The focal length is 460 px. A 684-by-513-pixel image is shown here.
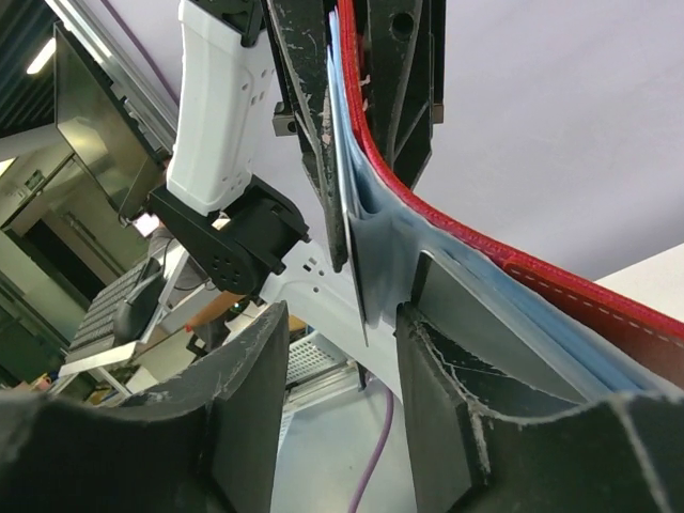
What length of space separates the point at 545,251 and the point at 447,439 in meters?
0.691

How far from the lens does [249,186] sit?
1.427ft

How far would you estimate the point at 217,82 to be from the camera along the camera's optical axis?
0.316 meters

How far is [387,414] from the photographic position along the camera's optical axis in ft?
2.289

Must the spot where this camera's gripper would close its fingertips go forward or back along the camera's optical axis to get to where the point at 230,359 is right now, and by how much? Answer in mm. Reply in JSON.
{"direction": "back", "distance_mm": 54}

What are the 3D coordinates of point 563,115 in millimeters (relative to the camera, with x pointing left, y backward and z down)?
(-290, -597, -184)

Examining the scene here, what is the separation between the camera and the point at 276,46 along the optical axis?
7.75 inches

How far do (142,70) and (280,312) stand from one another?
27.60 inches

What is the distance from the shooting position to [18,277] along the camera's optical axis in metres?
4.683

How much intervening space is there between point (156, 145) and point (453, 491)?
0.745 m

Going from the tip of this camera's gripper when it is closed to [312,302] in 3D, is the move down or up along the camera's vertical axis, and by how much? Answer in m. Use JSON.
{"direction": "down", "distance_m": 0.025}

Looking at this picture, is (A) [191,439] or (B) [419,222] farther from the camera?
(B) [419,222]

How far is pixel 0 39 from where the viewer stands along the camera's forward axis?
10.134 feet

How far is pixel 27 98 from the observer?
3880 millimetres

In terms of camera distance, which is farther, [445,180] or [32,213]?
[32,213]

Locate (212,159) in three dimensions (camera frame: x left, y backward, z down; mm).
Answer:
(103, -367, -77)

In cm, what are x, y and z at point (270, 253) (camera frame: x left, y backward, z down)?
(6.4, -41.9, -0.2)

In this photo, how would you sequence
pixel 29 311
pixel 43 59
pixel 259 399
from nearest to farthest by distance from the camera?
1. pixel 259 399
2. pixel 43 59
3. pixel 29 311

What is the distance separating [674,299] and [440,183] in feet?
1.072

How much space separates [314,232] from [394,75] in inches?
23.45

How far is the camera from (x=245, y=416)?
8.0 centimetres

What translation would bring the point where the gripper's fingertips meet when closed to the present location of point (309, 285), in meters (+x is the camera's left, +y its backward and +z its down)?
(0.030, -0.274, 0.010)

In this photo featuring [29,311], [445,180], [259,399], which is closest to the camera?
[259,399]

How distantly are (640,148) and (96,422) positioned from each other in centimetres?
70.8

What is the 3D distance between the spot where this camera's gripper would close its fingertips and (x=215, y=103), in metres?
0.237

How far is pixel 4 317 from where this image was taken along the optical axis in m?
4.617

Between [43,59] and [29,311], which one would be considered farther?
[29,311]
